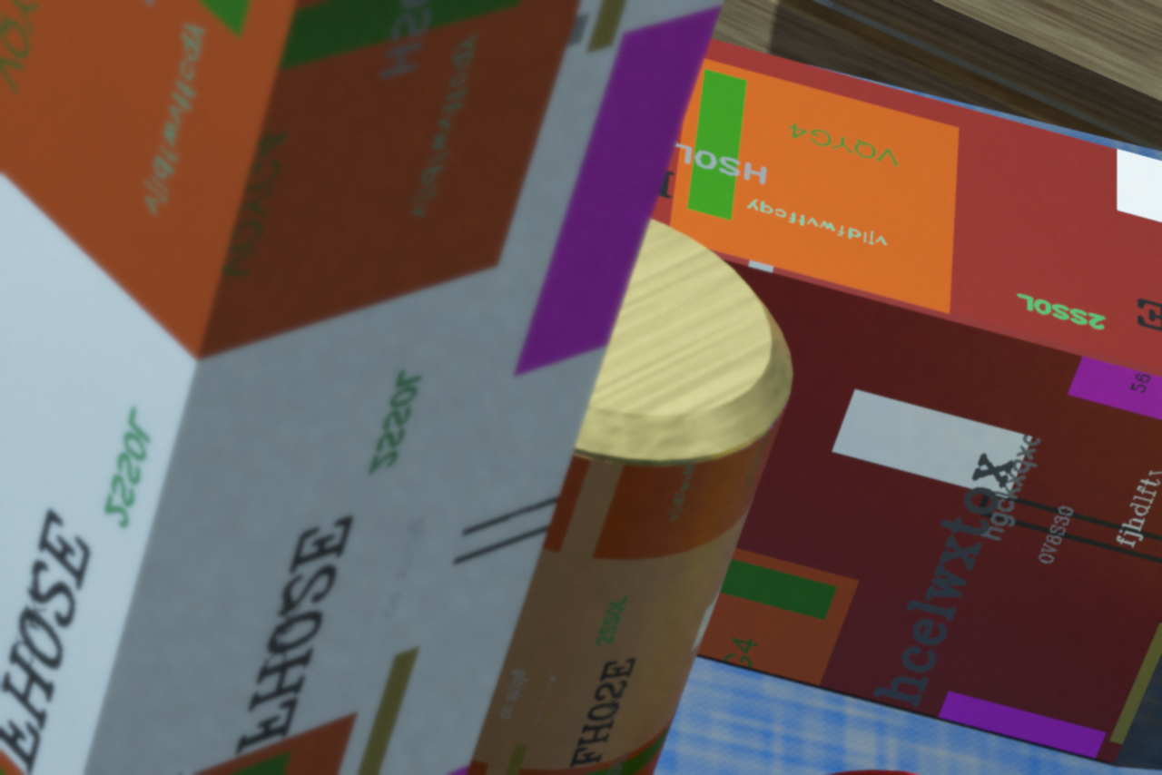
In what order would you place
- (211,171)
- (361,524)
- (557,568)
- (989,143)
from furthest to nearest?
(989,143) → (557,568) → (361,524) → (211,171)

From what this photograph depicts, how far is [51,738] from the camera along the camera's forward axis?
0.500 meters

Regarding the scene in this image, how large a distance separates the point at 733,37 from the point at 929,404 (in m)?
1.075

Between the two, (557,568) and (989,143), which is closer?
(557,568)

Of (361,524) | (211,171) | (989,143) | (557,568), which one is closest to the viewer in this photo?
(211,171)

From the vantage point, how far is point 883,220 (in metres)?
0.824

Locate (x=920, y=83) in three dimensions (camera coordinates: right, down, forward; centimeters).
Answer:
(12.0, -10.7, 186.6)

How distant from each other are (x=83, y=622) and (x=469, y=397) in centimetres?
4.3

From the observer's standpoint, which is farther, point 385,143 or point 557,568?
point 557,568

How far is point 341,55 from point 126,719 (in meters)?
0.076

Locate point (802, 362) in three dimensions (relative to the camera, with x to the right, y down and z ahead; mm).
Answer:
(34, -4, 815)

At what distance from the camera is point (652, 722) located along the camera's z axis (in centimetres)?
70.6

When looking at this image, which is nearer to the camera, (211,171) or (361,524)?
(211,171)

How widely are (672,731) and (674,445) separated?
171 mm

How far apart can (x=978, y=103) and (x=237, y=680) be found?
1372 millimetres

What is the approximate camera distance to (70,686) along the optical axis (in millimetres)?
496

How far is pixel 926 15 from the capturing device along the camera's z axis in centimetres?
185.2

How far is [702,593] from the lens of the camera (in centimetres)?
69.4

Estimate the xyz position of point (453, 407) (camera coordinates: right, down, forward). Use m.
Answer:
(-0.012, 0.002, 0.502)

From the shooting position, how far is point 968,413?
2.683 ft

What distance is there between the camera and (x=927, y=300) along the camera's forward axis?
31.86 inches

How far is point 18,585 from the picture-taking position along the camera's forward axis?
0.498 m

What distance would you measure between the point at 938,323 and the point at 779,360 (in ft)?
0.408
